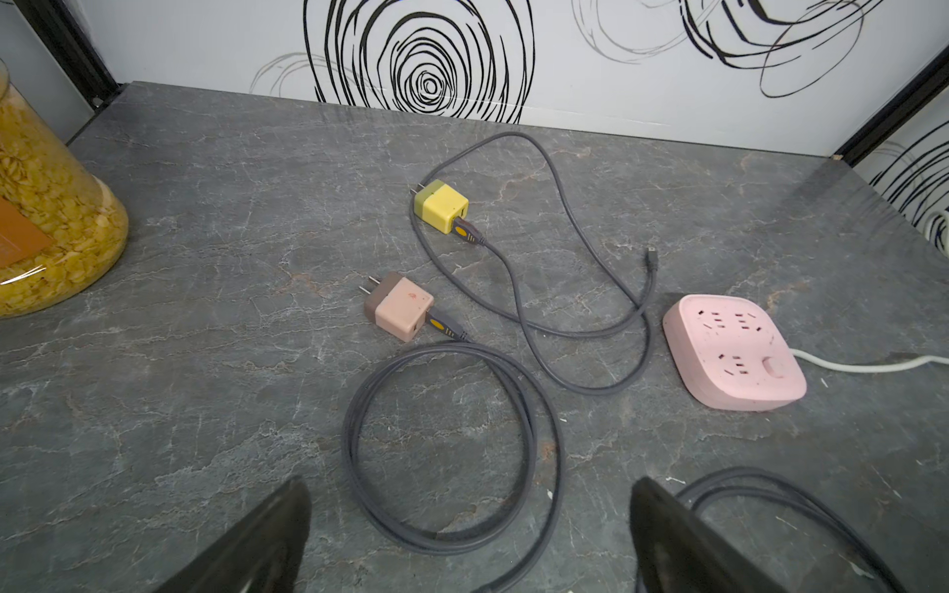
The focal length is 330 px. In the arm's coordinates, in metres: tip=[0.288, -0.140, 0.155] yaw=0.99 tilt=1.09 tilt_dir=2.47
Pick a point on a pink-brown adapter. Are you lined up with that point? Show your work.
Pink-brown adapter: at (399, 309)
Spot straight below the gripper: (433, 523)
Gap right in the picture ~ -0.038 m
Gap up in the picture ~ 0.136 m
Picture right, in the arm's axes = (cos(yaw), sin(yaw)) = (cos(0.99), sin(0.99)) = (0.549, 0.836)
Picture up, in the arm's axes = (-sin(yaw), cos(yaw)) = (-0.836, 0.549)
Move = gap right * picture right + gap up * picture up = -0.038 * (0.549, 0.836) + 0.136 * (-0.836, 0.549) = (-0.135, 0.043) m
Goal = tip + move = (0.288, -0.140) + (-0.135, 0.043) = (0.153, -0.097) m
Length of the move = sqrt((-0.135)**2 + 0.043**2) = 0.142 m
Lined up (within 0.02 m)? 0.142 >= 0.02, so no
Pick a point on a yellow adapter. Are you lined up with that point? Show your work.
Yellow adapter: at (441, 207)
Spot straight below the gripper: (433, 523)
Gap right in the picture ~ -0.010 m, after correcting for the viewing angle (in raw pixels, the point is right of the landing spot)
Gap up in the picture ~ 0.257 m
Picture right, in the arm's axes = (cos(yaw), sin(yaw)) = (cos(0.99), sin(0.99)) = (0.549, 0.836)
Picture up, in the arm's axes = (-sin(yaw), cos(yaw)) = (-0.836, 0.549)
Move = gap right * picture right + gap up * picture up = -0.010 * (0.549, 0.836) + 0.257 * (-0.836, 0.549) = (-0.220, 0.133) m
Goal = tip + move = (0.288, -0.140) + (-0.220, 0.133) = (0.068, -0.007) m
Length of the move = sqrt((-0.220)**2 + 0.133**2) = 0.257 m
Lined up (within 0.02 m)? 0.257 >= 0.02, so no
